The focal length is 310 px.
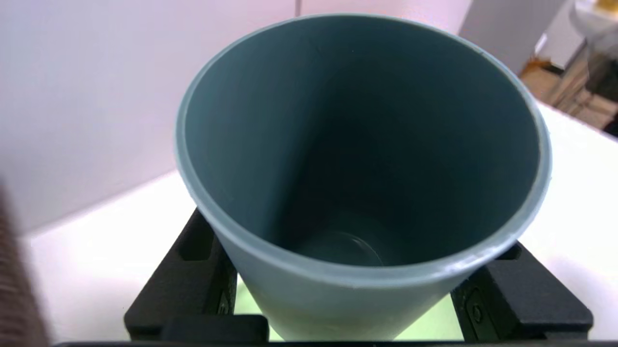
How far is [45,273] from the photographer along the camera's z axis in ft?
0.932

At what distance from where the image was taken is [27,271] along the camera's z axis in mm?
284

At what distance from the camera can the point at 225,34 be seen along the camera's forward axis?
30.2 centimetres

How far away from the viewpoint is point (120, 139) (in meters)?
0.299

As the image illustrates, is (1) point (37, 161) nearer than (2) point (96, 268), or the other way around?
(1) point (37, 161)

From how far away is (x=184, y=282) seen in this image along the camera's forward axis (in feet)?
0.268

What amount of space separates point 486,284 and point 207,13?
297 mm

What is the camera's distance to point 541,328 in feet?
0.234

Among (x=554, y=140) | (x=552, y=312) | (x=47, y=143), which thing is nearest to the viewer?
(x=552, y=312)

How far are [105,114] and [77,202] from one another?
10.2cm

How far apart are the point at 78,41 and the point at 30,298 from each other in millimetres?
219

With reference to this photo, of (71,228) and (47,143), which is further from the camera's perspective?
(71,228)

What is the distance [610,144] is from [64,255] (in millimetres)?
727

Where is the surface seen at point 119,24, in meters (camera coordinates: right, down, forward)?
(-0.147, -0.118, 0.239)

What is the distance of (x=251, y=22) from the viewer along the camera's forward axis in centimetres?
31.2

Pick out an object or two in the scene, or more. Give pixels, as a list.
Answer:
- cup (361, 159)

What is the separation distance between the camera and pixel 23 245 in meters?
0.298

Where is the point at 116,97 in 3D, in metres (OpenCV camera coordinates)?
(-0.169, -0.069, 0.272)
